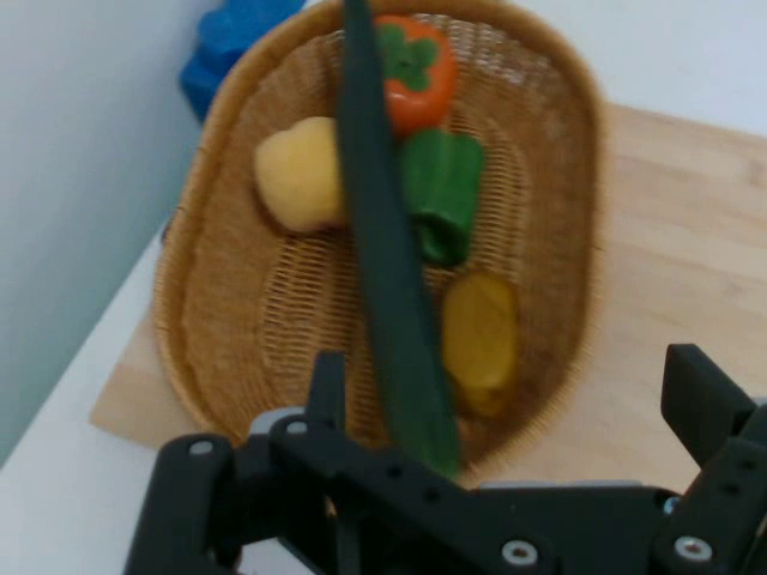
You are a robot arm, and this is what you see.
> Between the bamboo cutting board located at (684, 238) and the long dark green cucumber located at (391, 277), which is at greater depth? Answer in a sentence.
Of the bamboo cutting board located at (684, 238) and the long dark green cucumber located at (391, 277), the more distant from the viewpoint is the bamboo cutting board.
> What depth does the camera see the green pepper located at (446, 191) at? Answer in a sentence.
From the lens, the green pepper located at (446, 191) is about 46.0 centimetres away.
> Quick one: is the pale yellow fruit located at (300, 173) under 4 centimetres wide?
no
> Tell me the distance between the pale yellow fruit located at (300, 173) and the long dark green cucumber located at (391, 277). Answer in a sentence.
From the pale yellow fruit located at (300, 173) to the long dark green cucumber located at (391, 277) it is 11.1 centimetres.
